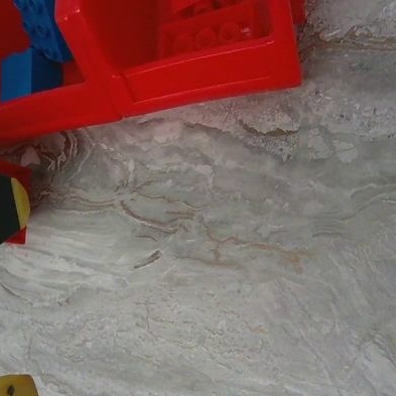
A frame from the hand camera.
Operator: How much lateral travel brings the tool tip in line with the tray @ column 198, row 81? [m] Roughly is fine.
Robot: left: 0.02 meters
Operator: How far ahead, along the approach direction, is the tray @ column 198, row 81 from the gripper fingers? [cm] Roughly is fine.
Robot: roughly 18 centimeters
